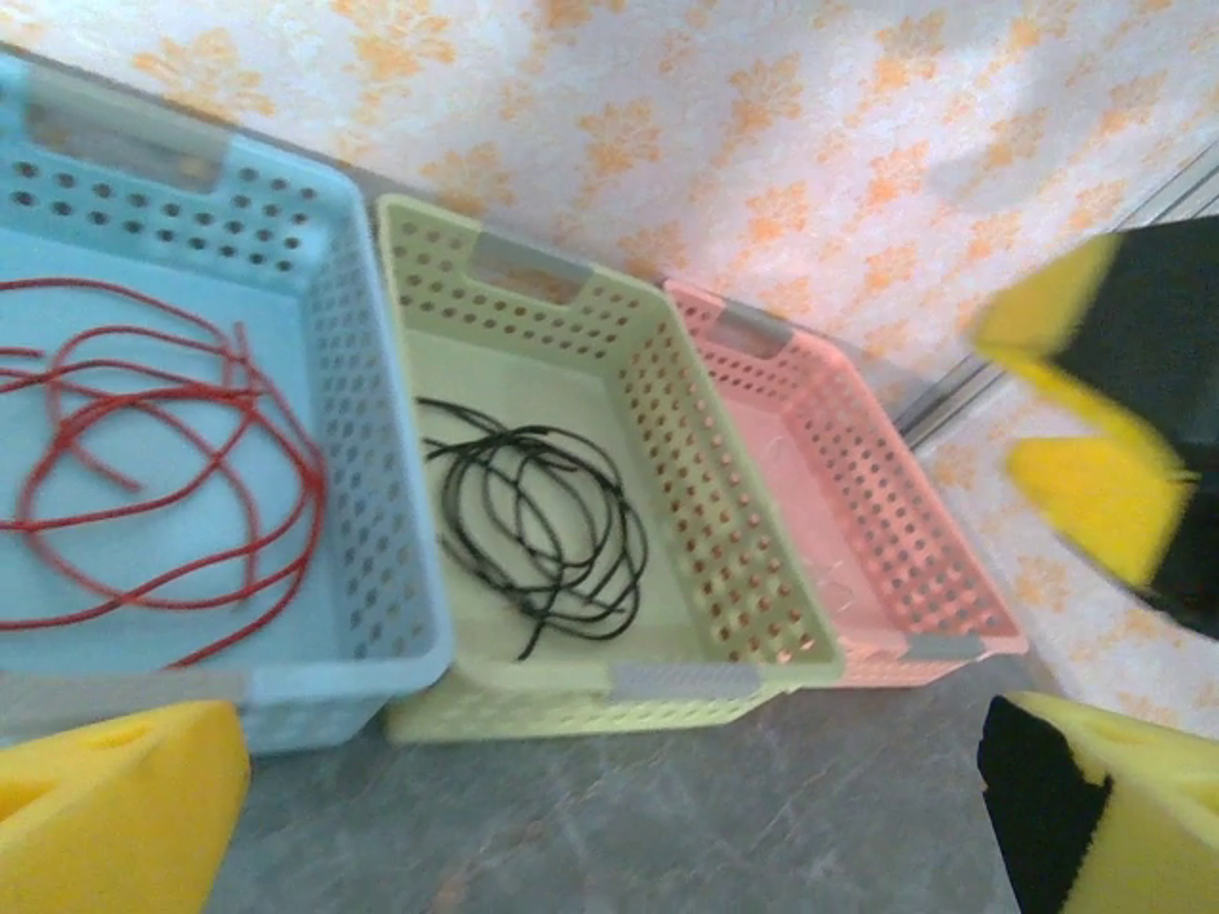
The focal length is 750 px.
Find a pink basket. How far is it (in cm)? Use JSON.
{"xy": [917, 610], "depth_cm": 55.0}
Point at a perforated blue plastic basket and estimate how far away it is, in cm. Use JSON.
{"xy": [128, 191], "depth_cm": 36.4}
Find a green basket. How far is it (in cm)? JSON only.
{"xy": [730, 633], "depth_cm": 41.7}
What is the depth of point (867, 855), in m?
0.405
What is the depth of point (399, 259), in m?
0.439
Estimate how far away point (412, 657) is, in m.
0.258
